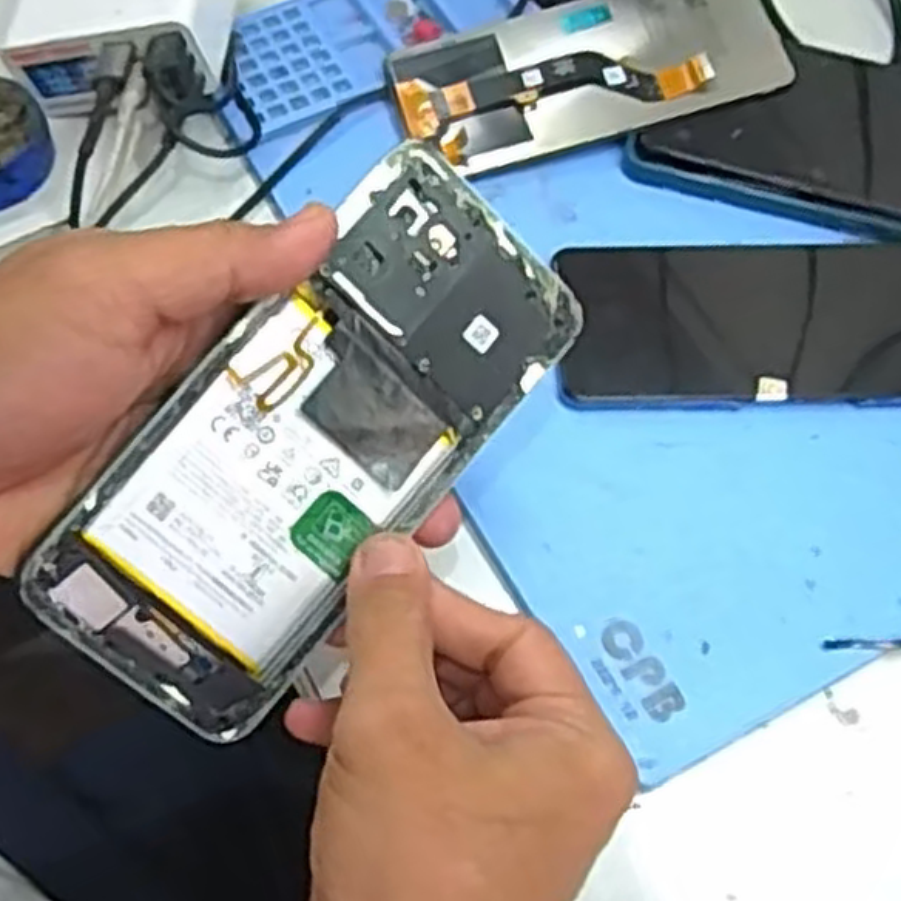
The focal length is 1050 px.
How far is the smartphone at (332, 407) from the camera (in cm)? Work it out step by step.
Edges: (505, 226), (112, 678)
Physical size across the view ≈ 16.5 cm
Size in pixels = √((505 - 112)² + (678 - 226)²) = 599 px
Distance from the camera = focal length · physical size / size in pixels = 1050 · 16.5 / 599 = 28.9 cm
